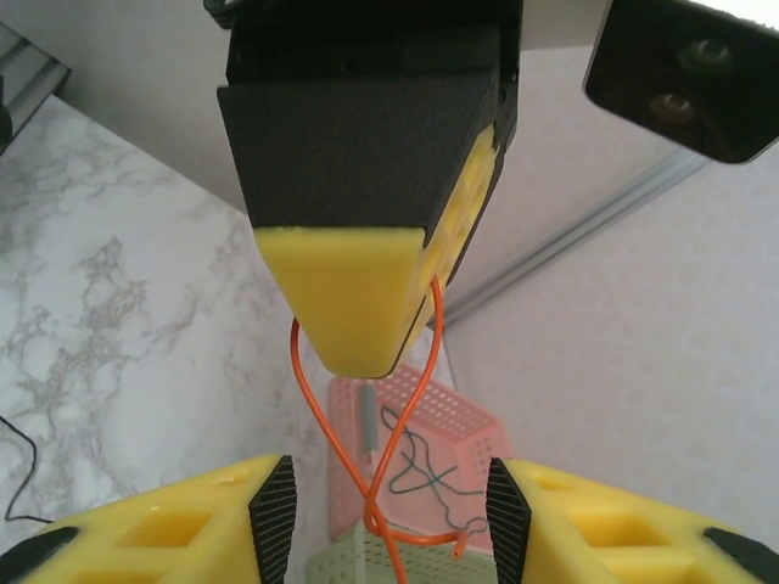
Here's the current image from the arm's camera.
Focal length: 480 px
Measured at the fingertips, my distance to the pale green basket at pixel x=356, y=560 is 34 cm.
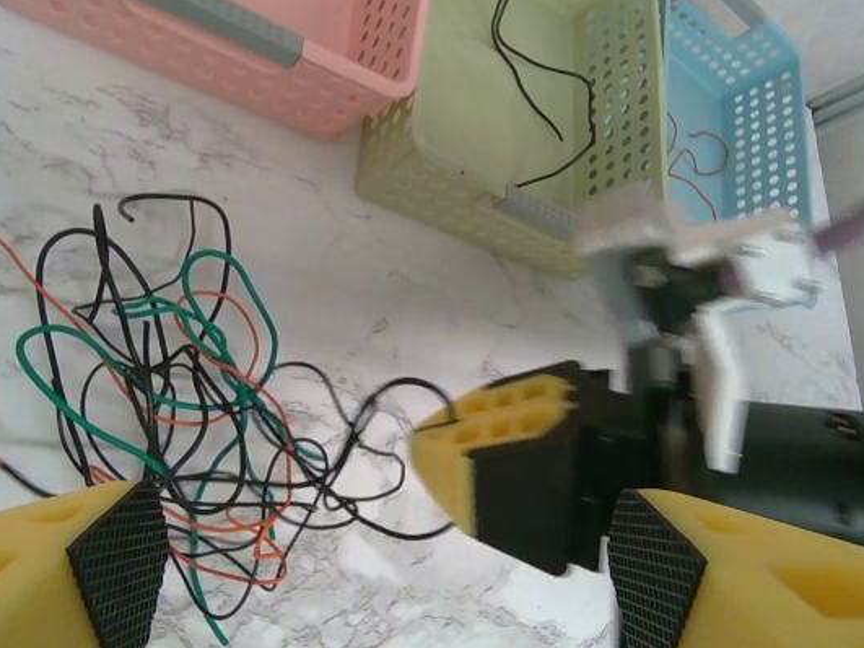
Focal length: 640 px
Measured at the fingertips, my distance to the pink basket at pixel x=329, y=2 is 41 cm.
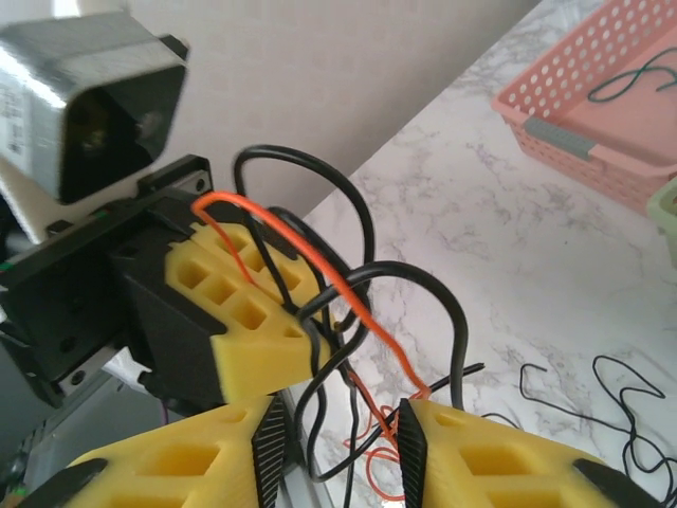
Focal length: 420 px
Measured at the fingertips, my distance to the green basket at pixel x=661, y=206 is 30 cm.
